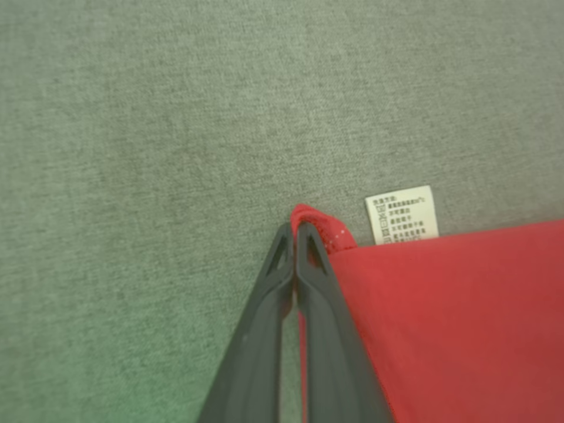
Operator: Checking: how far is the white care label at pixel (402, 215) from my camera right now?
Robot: approx. 11.4 centimeters
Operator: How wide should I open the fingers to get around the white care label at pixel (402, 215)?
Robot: approx. 2.0 centimeters
